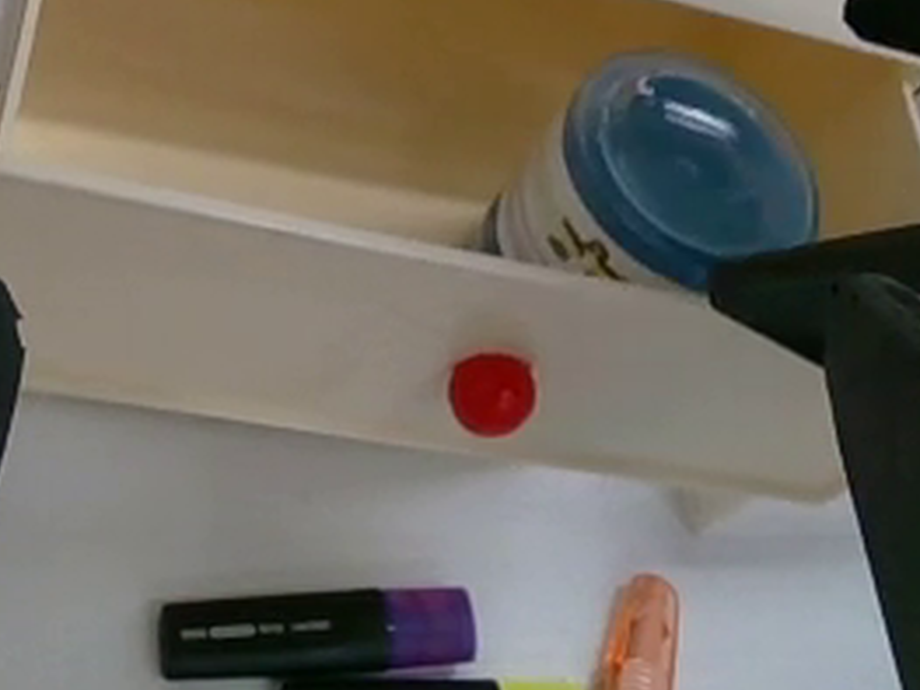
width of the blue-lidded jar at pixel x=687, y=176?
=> Around 6.3cm.
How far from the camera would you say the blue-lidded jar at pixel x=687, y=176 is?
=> Around 29.8cm.
